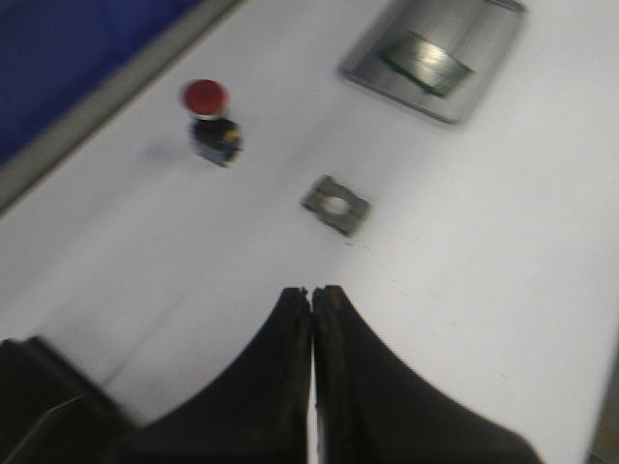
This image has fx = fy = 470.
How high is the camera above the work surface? 0.366 meters.
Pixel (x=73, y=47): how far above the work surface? 0.089 meters.
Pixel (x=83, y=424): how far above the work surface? 0.033 meters.
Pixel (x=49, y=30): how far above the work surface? 0.118 meters.
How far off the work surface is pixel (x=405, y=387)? 0.290 meters.
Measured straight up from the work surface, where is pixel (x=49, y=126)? 0.039 meters.
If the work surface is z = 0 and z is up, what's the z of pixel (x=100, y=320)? 0.000 meters.
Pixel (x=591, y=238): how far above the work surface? 0.000 meters.
